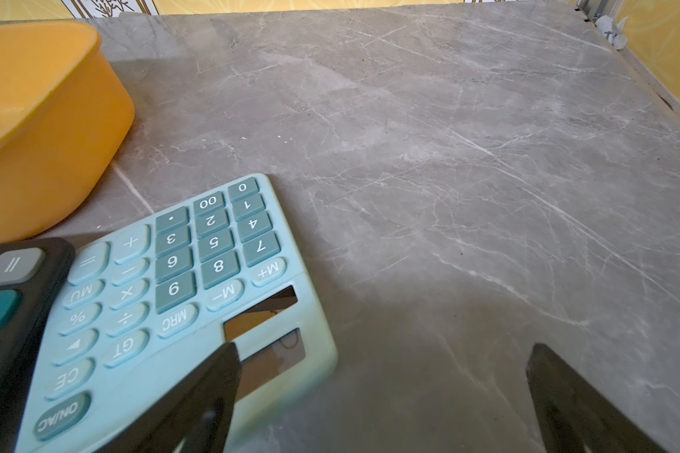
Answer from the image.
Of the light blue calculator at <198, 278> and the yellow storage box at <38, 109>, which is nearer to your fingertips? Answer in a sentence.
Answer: Looking at the light blue calculator at <198, 278> and the yellow storage box at <38, 109>, the one closer to the robot's fingers is the light blue calculator.
